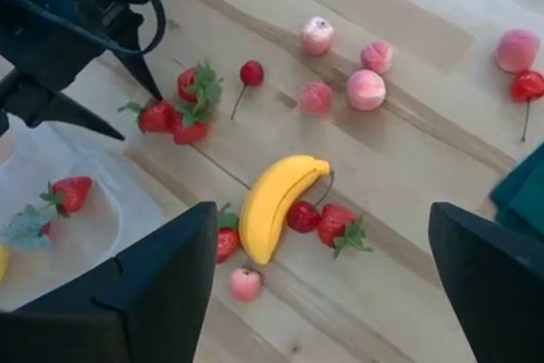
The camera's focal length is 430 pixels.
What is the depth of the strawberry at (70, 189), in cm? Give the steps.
True size ~ 3.8 cm
Edge pixels: (56, 206), (84, 175)
Size in the image = sqrt((84 - 56)**2 + (206 - 175)**2) = 42 px
Distance = focal length * true size / size in the image = 430 * 3.8 / 42 = 38.9 cm
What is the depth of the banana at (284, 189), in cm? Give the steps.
True size ~ 8.8 cm
Edge pixels: (244, 248), (307, 156)
Size in the image = sqrt((307 - 244)**2 + (248 - 156)**2) = 112 px
Distance = focal length * true size / size in the image = 430 * 8.8 / 112 = 33.8 cm
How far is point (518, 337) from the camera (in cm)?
7.4
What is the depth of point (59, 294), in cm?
6.0
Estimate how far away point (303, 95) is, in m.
0.357
